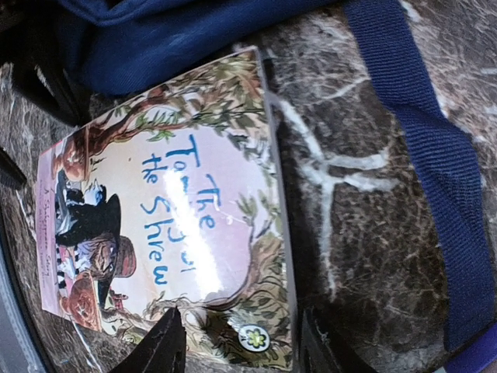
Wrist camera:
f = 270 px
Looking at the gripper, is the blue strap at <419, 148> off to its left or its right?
Should be right.

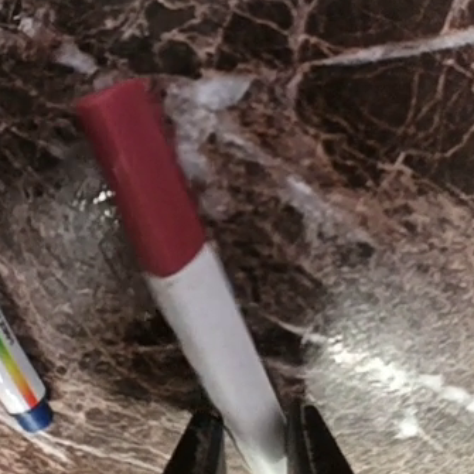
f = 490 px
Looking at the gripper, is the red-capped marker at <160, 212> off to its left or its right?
Should be left.

